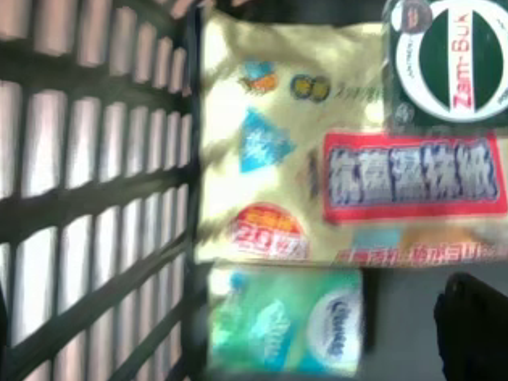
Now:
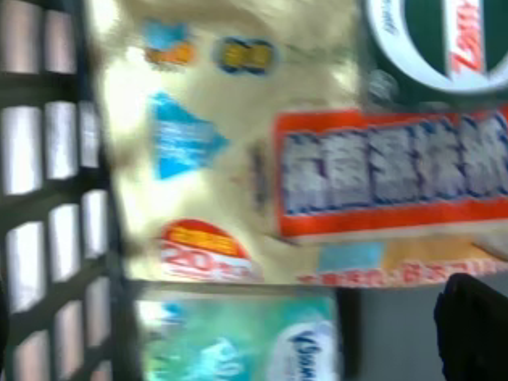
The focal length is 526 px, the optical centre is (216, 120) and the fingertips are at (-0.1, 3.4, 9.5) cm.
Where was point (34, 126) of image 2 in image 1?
[153, 126]
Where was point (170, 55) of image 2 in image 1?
[260, 83]
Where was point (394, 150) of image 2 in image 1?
[410, 163]
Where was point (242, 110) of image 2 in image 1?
[305, 126]
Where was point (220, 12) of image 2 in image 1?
[292, 57]
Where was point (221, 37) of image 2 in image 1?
[294, 74]
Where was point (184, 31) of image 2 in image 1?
[270, 67]
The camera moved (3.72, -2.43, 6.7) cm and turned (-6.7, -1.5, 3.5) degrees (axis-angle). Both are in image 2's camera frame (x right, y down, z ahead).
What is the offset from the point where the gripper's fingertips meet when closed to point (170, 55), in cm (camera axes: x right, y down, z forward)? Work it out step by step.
In image 1: (260, 83)
Lens distortion: small
Without the rotation = (260, 83) rotated by (6.7, 1.5, -3.5) degrees = (270, 17)
Parallax in x = 270 − 170 = 100 px
Pixels from centre = 270 − 216 = 54 px
Depth = (focal length × move right − pixels from centre × move ahead) / parallax = (526 × 3.72 − 54 × 6.7) / 100 = (1956.72 − 361.8) / 100 = 1594.92 / 100 = 15.9 cm
Right of the camera = (x − centre x) × depth / focal length = (170 − 216) × 15.9 / 526 = -1.4 cm
Down from the camera = (y − centre y) × depth / focal length = (55 − 120) × 15.9 / 526 = -2.0 cm
Offset = (right, down, depth) − fingertips = (-1.4, -2.0, 15.9) − (-0.1, 3.4, 9.5) = (-1.3, -5.4, 6.4) cm
Would the fingertips close on that exact spot? no
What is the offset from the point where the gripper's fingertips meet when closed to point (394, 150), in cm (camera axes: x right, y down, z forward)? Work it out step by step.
In image 1: (410, 163)
Lens distortion: small
Without the rotation = (410, 163) rotated by (6.7, 1.5, -3.5) degrees = (426, 89)
Parallax in y = 89 − 150 = -61 px
Pixels from centre = 89 − 120 = -31 px
Depth = (focal length × move down − pixels from centre × move ahead) / parallax = (526 × (-2.43) − (-31) × 6.7) / (-61) = (-1278.18 − (-207.7)) / (-61) = -1070.48 / (-61) = 17.5 cm
Right of the camera = (x − centre x) × depth / focal length = (394 − 216) × 17.5 / 526 = 5.9 cm
Down from the camera = (y − centre y) × depth / focal length = (150 − 120) × 17.5 / 526 = 1.0 cm
Offset = (right, down, depth) − fingertips = (5.9, 1.0, 17.5) − (-0.1, 3.4, 9.5) = (6.0, -2.4, 8.0) cm
Would the fingertips close on that exact spot? no
